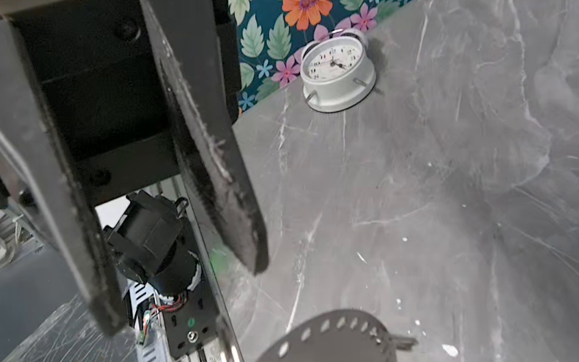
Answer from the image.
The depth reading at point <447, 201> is 49.8 cm.
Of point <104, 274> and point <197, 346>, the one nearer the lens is point <104, 274>.
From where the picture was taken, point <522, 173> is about 48.8 cm away.
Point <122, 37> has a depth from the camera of 12.5 cm.
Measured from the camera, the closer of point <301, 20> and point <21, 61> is point <21, 61>.
